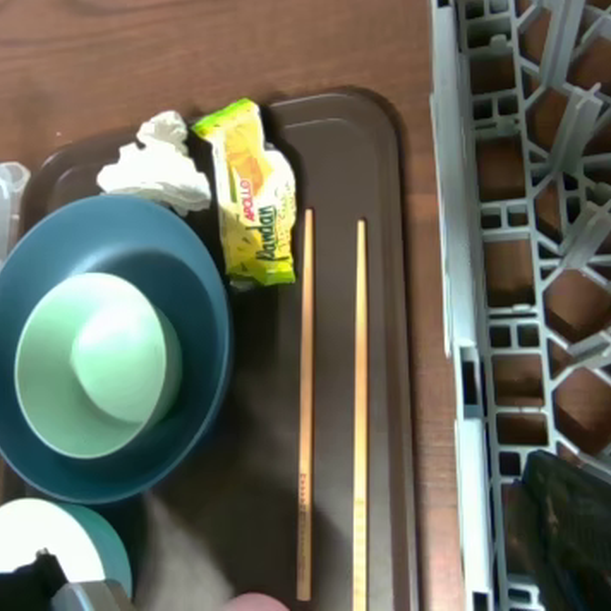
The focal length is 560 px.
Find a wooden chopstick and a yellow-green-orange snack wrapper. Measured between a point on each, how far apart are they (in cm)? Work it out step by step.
Wooden chopstick: at (308, 244), depth ≈ 36.1 cm
Yellow-green-orange snack wrapper: at (254, 174), depth ≈ 37.2 cm
Gap in the image plane ≈ 5.9 cm
Depth gap = 37.2 − 36.1 = 1.1 cm
Straight-line distance = √(gap in the image plane² + depth gap²) = √(5.9² + 1.1²) = 6.0 cm
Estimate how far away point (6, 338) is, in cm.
40.7
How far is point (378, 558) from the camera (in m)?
0.313
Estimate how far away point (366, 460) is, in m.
0.325
